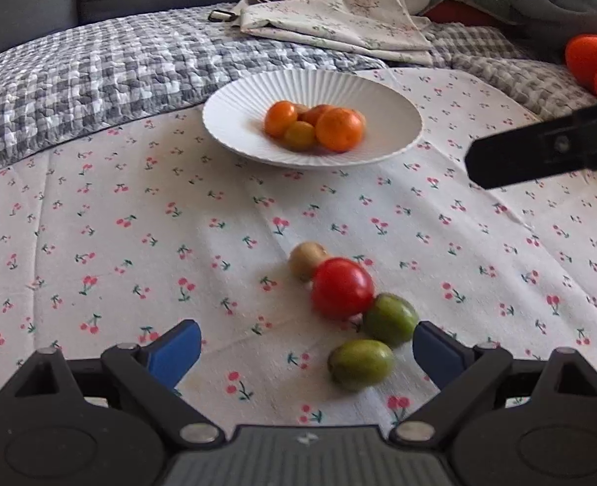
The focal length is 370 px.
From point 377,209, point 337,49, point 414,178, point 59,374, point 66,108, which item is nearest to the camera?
point 59,374

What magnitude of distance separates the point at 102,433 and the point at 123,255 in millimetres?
222

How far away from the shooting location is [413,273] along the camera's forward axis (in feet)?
0.815

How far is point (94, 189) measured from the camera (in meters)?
0.308

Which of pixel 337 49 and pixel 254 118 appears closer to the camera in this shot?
pixel 254 118

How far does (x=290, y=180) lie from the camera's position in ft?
1.050

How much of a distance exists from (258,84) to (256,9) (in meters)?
0.289

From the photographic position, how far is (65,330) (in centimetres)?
20.6

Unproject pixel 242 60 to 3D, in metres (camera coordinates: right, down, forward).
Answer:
(-0.074, -0.237, 0.433)

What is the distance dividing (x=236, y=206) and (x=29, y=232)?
0.643 feet

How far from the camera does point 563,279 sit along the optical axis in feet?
0.793

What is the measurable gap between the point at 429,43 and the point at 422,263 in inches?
17.26

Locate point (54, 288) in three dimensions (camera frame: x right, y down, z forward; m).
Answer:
(-0.182, 0.034, 0.228)

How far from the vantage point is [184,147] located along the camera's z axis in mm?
351

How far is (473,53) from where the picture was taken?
1.846 feet

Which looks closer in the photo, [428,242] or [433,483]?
[433,483]

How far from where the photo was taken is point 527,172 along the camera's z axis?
110 mm

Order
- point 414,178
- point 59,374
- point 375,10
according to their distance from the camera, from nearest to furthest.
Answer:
point 59,374 < point 414,178 < point 375,10

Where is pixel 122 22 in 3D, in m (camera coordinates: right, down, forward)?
(-0.385, -0.474, 0.623)

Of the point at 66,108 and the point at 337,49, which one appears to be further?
the point at 337,49

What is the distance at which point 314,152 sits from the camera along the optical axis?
335 millimetres

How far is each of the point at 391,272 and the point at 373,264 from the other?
0.54 inches

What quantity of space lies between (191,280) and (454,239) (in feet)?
0.655
